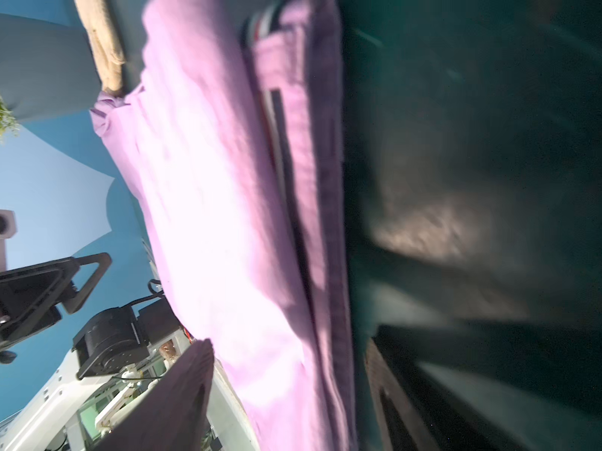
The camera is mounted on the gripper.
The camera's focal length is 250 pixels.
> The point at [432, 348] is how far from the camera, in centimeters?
Roughly 7.8 centimeters from the viewpoint.
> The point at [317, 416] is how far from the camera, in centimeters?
Roughly 10.8 centimeters from the viewpoint.
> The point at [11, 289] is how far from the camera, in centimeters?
Roughly 24.3 centimeters from the viewpoint.
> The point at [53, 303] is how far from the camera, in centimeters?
Roughly 26.7 centimeters from the viewpoint.
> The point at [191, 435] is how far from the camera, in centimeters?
Roughly 7.9 centimeters from the viewpoint.
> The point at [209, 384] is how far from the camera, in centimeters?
Roughly 9.3 centimeters from the viewpoint.
